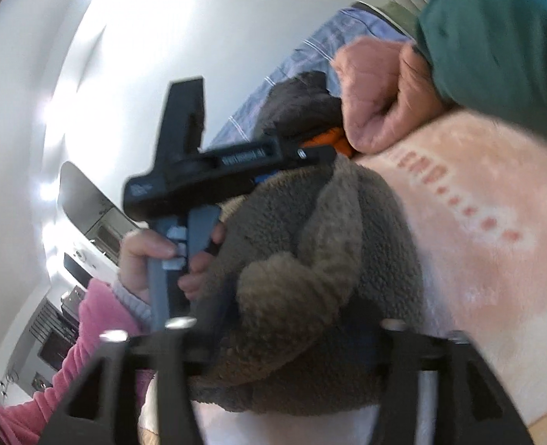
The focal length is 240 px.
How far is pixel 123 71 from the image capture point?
1.237 meters

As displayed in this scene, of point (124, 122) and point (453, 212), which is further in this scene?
point (124, 122)

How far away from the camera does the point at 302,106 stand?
0.420 meters

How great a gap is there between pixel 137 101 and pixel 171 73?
1.220ft

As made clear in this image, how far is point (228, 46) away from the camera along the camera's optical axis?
1.059 meters

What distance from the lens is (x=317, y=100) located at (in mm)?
411

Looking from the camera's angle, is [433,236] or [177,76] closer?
[433,236]

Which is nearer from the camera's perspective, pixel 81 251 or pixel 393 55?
pixel 393 55

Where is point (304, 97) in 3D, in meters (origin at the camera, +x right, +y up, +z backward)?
(0.061, 0.257, -0.440)

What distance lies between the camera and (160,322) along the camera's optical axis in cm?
15.7

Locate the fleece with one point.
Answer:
(305,273)

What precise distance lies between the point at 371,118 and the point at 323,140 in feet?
0.458

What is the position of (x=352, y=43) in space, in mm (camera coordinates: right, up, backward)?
(117, 273, -271)

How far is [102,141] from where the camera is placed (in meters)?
1.603

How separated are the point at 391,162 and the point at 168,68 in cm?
155.0

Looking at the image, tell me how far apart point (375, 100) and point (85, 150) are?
2.488 m

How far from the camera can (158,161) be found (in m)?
0.157

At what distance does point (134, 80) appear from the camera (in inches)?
50.07
